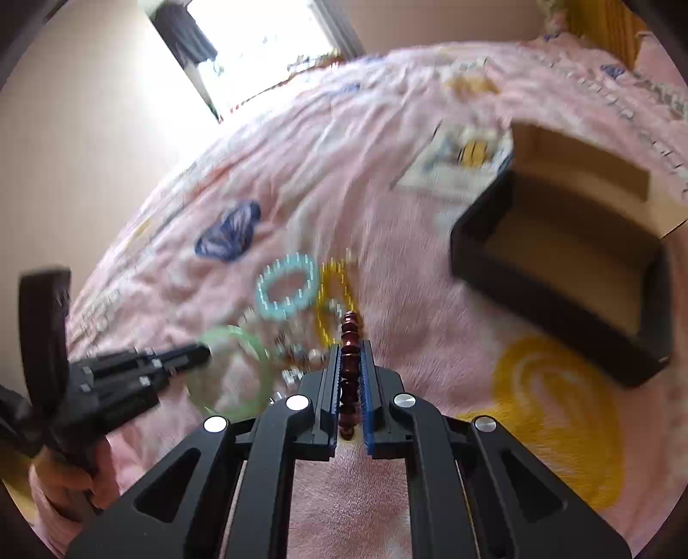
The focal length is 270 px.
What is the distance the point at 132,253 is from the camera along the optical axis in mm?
478

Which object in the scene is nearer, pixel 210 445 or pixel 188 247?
pixel 210 445

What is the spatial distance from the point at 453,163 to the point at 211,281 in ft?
0.969

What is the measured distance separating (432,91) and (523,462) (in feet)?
1.799

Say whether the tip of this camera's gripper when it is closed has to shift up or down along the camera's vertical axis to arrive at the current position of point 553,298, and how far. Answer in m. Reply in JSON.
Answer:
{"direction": "up", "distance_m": 0.029}

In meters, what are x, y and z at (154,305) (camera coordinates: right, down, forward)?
(-0.272, 0.031, 0.302)

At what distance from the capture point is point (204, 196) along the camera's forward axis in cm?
44.4

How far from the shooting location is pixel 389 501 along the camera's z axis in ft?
0.346

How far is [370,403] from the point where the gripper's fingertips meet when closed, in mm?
56

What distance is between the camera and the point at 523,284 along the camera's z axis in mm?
112

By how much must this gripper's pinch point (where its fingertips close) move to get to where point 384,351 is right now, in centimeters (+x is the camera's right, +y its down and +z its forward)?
(2.3, 0.7, 3.4)

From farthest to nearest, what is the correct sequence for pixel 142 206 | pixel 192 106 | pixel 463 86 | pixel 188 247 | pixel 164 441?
1. pixel 192 106
2. pixel 142 206
3. pixel 463 86
4. pixel 188 247
5. pixel 164 441

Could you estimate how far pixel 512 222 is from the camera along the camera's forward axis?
6.88 inches

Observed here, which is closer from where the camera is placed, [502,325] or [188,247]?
[502,325]

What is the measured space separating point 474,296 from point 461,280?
1.3 centimetres

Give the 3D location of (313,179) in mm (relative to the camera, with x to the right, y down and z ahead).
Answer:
(-40, -128, 306)

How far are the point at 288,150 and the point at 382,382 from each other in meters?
0.438

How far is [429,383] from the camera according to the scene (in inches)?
5.47

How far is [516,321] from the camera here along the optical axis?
0.131 meters

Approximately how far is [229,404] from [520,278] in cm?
21.2

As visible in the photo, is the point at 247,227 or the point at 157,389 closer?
the point at 157,389

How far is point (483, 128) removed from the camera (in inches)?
10.55

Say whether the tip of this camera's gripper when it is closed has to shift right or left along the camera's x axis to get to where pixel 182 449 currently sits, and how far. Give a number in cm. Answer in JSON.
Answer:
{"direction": "left", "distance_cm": 4.4}

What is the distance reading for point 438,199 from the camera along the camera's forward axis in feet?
0.693

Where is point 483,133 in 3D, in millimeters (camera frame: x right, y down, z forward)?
(173, -189, 261)

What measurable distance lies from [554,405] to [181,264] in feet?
1.395

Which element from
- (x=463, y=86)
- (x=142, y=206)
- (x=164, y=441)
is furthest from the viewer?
(x=142, y=206)
